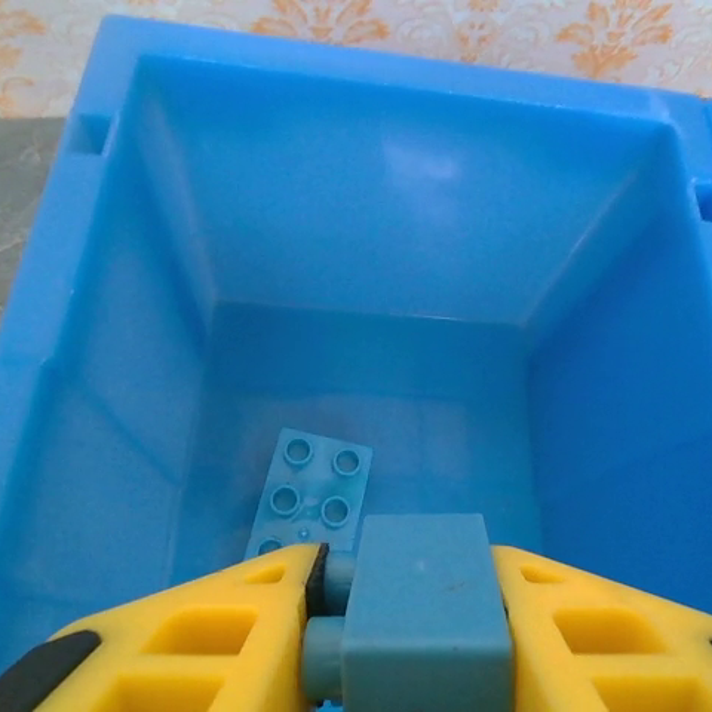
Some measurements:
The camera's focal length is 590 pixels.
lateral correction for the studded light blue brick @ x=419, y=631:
Right 2 mm
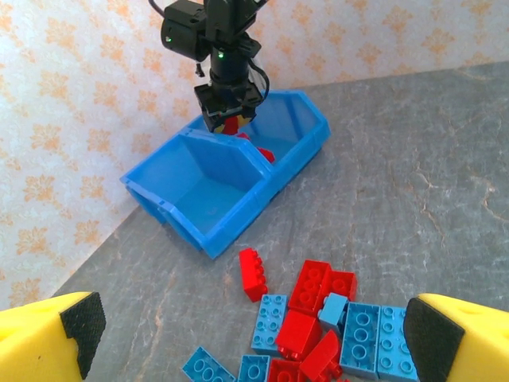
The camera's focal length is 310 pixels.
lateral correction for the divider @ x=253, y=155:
Left 3 mm
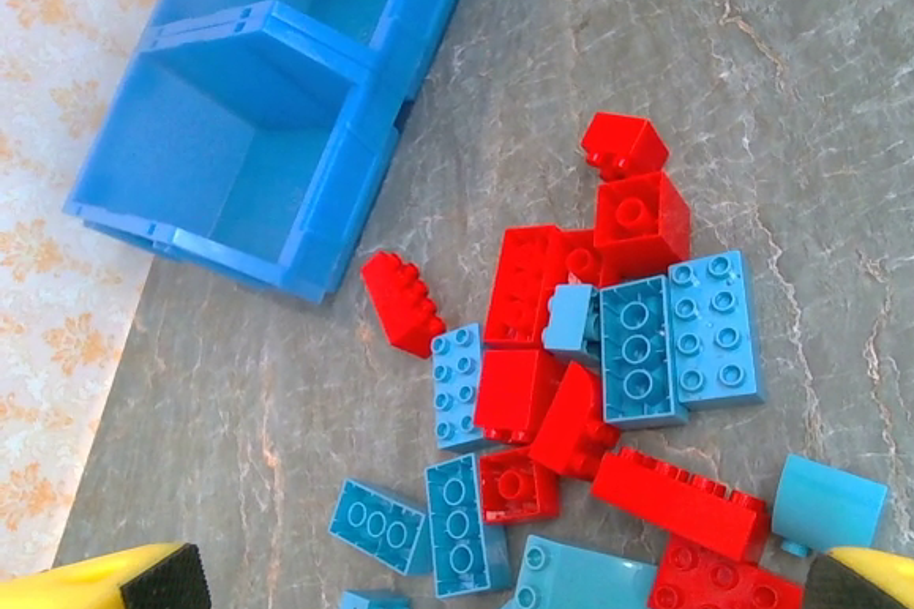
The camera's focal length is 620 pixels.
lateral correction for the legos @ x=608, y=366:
Right 46 mm
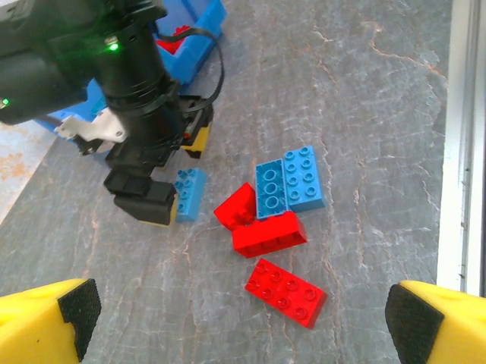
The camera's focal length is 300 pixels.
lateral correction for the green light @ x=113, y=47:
Left 92 mm
